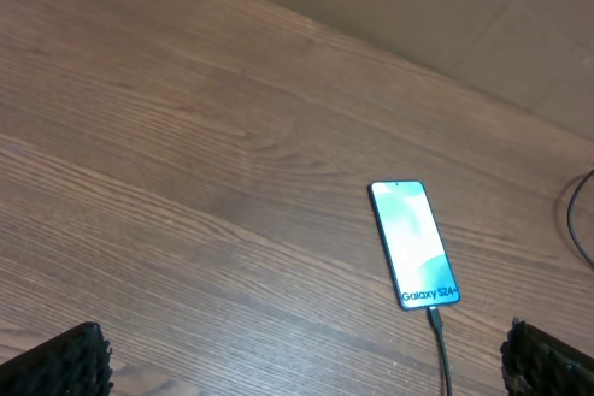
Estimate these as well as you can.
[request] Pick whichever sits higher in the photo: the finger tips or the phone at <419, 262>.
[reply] the phone at <419, 262>
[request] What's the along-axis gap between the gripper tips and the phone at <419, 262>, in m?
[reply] approx. 0.305 metres
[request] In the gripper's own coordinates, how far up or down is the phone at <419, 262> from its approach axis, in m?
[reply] down by 0.182 metres
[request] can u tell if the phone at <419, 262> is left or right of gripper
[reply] right
